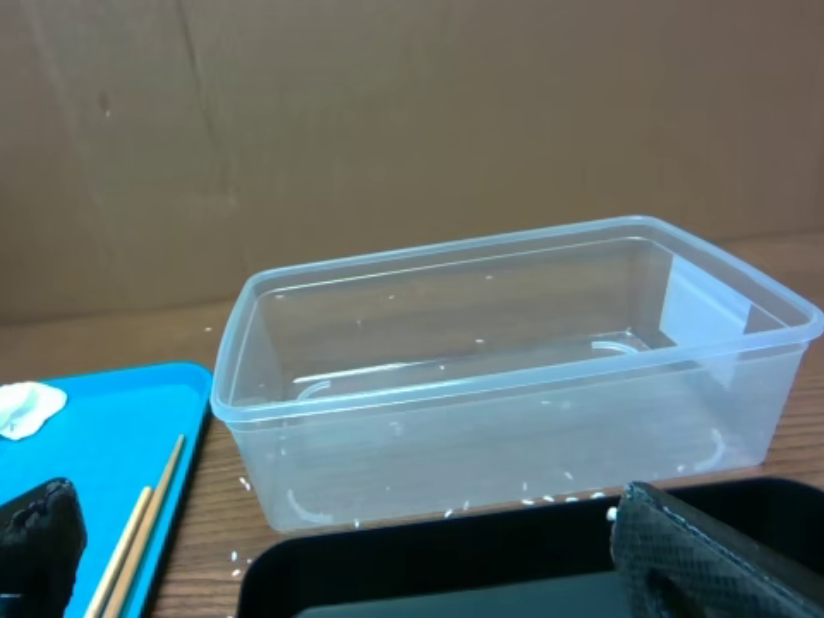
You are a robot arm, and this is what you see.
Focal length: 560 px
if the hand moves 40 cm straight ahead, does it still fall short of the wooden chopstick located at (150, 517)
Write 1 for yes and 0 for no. 0
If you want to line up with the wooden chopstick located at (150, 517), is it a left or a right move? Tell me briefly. left
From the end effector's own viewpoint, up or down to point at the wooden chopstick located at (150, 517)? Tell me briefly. Shift down, then it points at the wooden chopstick located at (150, 517).
